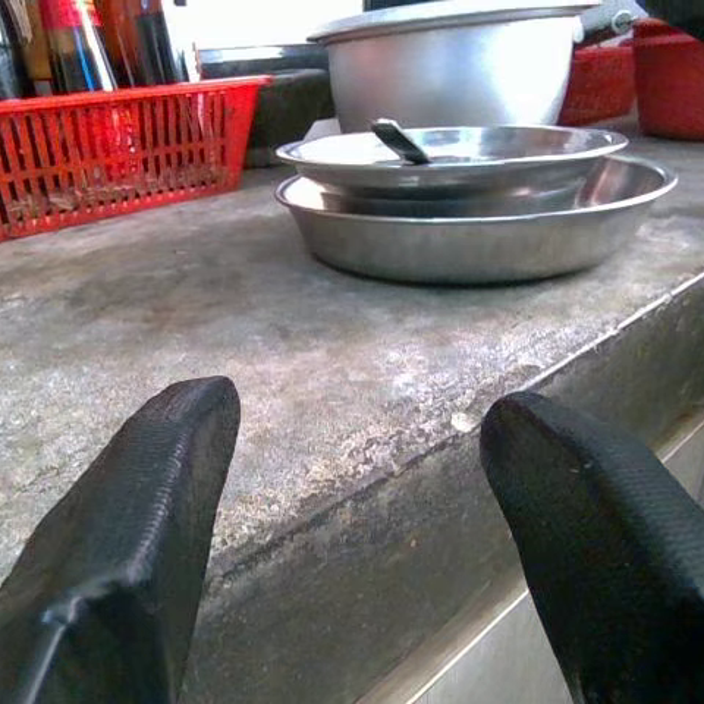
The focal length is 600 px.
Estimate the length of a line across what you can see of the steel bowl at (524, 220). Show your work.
True size ≈ 14.4 cm
Endpoints: (303, 235), (646, 213)
Apparent size = √((646 - 303)² + (235 - 213)²) = 344 px
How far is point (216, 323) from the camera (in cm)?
23.5
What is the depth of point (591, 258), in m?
0.248
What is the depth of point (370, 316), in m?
0.229
